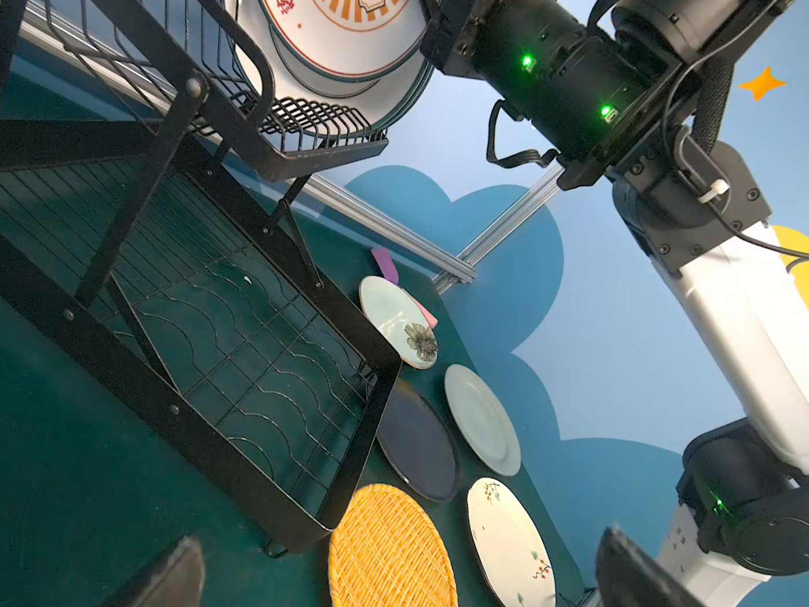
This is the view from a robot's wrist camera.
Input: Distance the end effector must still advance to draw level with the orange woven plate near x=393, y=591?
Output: about 18 cm
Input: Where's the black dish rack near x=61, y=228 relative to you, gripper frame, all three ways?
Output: 30 cm left, 0 cm up and 30 cm forward
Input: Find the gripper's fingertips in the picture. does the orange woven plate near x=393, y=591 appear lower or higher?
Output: lower
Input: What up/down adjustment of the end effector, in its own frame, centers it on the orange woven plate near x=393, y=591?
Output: 32 cm down
